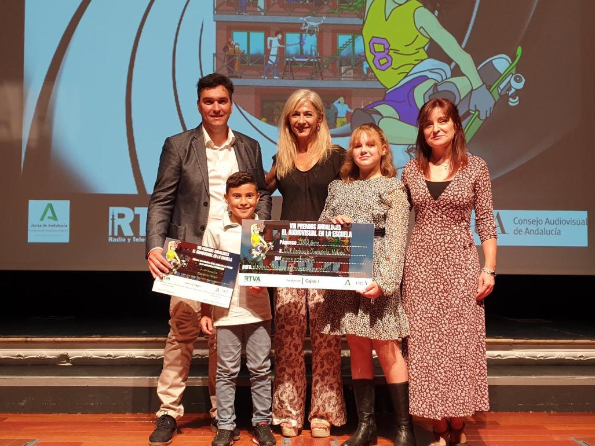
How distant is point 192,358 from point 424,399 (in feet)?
4.77

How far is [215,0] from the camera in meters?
4.10

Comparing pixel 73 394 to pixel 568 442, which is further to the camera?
pixel 73 394

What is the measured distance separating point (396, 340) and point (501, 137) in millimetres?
2425

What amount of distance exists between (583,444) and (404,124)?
244cm

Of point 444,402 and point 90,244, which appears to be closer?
point 444,402

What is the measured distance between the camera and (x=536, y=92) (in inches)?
160

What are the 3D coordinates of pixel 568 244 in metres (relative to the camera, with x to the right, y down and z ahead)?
(2.08, 0.17, 4.01)

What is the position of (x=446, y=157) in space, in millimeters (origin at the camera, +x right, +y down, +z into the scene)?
(658, -289, 2315)

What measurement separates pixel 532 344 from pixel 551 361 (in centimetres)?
15

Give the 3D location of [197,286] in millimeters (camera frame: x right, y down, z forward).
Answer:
(-424, 270, 2260)

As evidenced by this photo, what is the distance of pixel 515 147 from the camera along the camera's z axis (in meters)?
4.07

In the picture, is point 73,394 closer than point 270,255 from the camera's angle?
No

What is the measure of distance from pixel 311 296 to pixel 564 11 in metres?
3.25

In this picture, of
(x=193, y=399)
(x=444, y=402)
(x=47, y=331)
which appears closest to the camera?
(x=444, y=402)

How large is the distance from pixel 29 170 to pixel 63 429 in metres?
2.21

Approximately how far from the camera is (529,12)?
4.09 metres

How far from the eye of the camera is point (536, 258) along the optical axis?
3.98 m

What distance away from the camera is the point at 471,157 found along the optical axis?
2.32 meters

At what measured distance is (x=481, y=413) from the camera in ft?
9.48

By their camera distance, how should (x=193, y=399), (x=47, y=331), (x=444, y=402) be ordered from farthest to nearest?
(x=47, y=331) → (x=193, y=399) → (x=444, y=402)

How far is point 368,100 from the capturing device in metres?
4.06

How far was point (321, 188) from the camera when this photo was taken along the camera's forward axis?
2.49m
